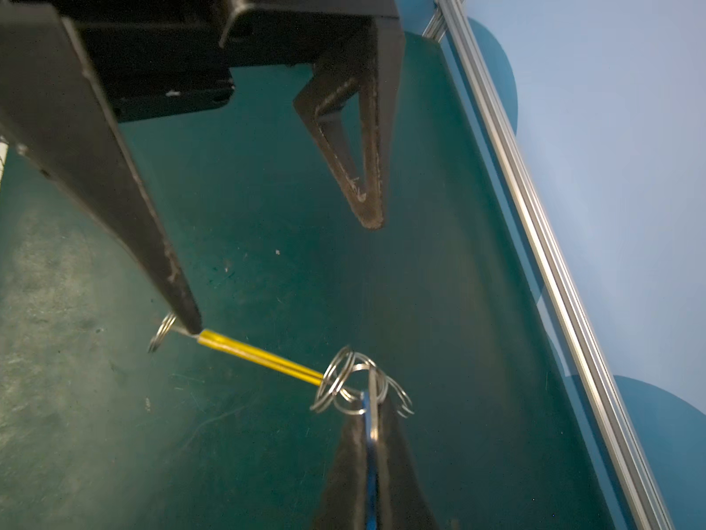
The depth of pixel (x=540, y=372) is 496 mm.
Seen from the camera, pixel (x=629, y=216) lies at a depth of 414 mm.
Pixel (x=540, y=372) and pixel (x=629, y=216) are 262 mm apart.
